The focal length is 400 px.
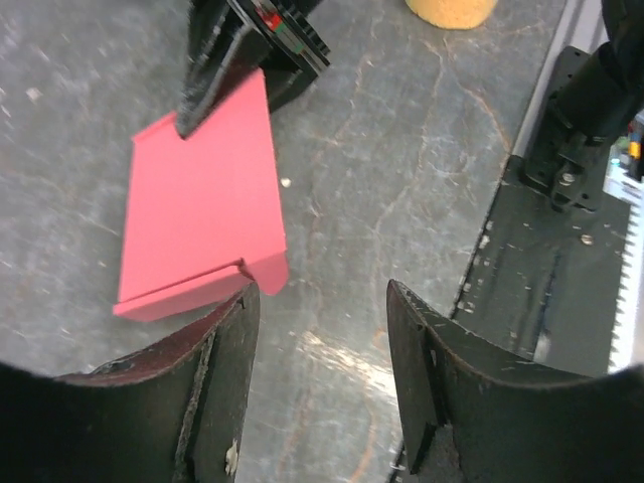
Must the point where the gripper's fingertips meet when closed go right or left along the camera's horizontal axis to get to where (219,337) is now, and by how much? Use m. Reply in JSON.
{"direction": "left", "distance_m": 0.024}

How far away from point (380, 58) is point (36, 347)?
0.35 m

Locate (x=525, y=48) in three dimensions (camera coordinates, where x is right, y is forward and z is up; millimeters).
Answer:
(210, 416, 206)

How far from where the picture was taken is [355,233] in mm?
290

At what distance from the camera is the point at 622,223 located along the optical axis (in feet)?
1.08

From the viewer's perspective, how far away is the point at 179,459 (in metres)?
0.07

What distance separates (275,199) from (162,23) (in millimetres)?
260

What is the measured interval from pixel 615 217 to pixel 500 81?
0.17m

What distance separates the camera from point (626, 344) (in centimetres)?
28.4

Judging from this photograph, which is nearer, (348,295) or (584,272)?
(348,295)

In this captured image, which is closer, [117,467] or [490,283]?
[117,467]

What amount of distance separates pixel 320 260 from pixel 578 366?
19.3 centimetres

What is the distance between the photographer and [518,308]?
0.928ft

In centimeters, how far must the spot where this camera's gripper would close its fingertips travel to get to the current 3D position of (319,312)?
11.5

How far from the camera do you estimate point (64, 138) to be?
285 mm

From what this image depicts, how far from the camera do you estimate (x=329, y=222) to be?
290 millimetres

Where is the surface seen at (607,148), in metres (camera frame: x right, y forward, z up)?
(0.250, 0.350, 0.084)

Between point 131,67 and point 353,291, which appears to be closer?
point 353,291

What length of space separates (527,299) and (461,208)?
0.08 metres

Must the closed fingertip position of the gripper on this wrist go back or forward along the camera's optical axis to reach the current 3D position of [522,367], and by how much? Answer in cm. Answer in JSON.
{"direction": "back", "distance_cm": 7.6}

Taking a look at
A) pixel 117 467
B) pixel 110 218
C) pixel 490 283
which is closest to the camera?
pixel 117 467

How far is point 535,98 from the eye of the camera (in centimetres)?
38.5

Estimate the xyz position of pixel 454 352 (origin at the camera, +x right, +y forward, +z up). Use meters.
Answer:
(0.027, 0.083, -0.023)

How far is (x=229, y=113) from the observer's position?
0.768 ft

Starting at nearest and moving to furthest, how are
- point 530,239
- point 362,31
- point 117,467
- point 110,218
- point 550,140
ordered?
1. point 117,467
2. point 110,218
3. point 530,239
4. point 550,140
5. point 362,31

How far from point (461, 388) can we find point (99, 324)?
234mm

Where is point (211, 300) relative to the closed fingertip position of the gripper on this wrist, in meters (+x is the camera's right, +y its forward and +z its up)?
(-0.062, 0.068, -0.012)
